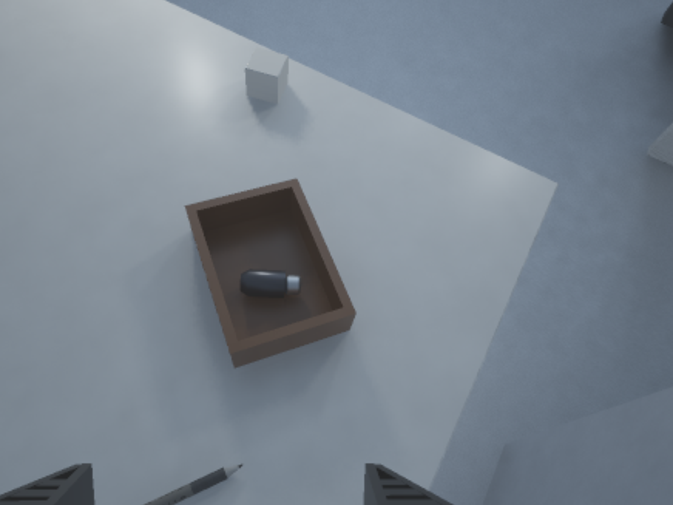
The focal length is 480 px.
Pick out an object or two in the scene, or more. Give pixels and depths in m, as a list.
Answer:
- block [267,74]: 0.503 m
- tray [269,243]: 0.439 m
- pen [172,498]: 0.318 m
- plug [269,283]: 0.393 m

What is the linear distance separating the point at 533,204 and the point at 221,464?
38.6 centimetres

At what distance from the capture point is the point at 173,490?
0.33 metres

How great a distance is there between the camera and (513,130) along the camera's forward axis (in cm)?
172.6

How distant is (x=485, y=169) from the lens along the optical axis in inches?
20.44

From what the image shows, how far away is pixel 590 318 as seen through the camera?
1.38 meters

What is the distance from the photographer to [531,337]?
1327 millimetres

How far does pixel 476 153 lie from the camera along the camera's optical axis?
529 millimetres

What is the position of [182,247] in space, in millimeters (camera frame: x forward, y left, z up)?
(429, 140, 3)

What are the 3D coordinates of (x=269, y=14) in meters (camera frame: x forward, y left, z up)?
(1.895, 0.260, 0.900)

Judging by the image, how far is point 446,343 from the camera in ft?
1.35

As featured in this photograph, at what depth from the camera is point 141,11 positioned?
58.4 cm
